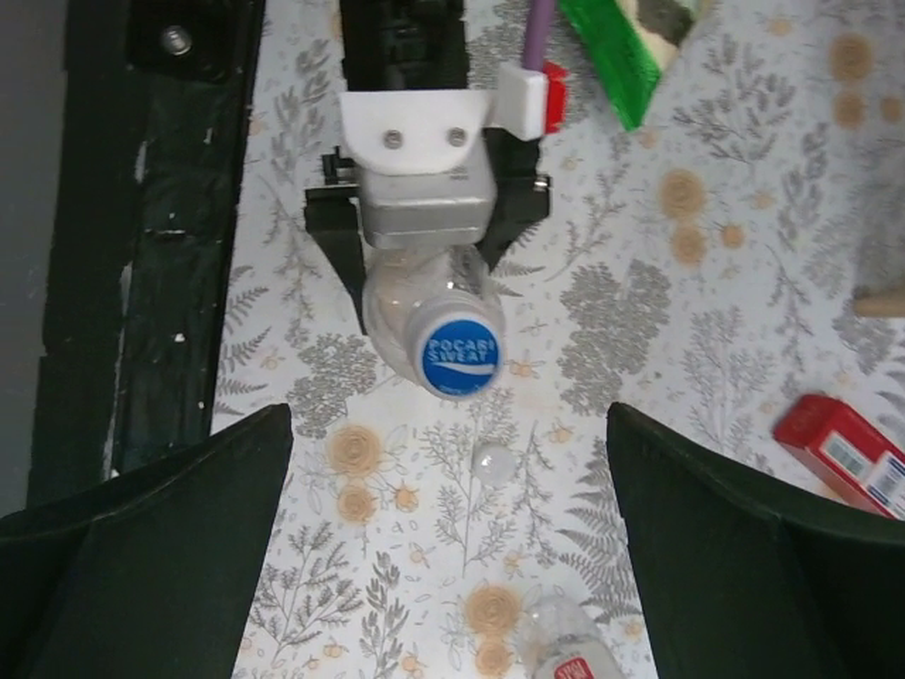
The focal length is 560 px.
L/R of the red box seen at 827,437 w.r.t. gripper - right
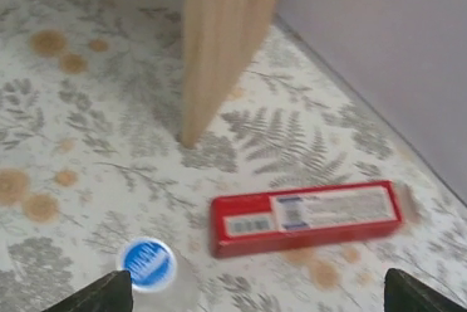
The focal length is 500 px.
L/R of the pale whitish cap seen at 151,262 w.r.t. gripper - left
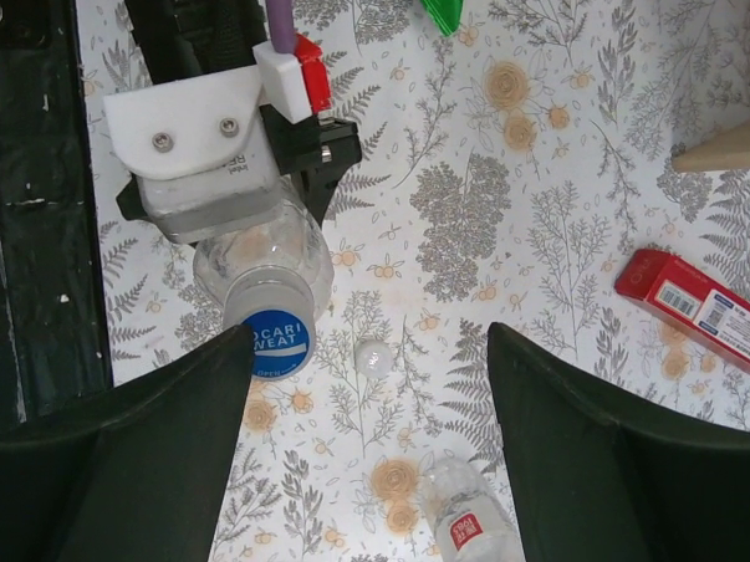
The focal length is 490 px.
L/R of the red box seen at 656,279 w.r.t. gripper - right
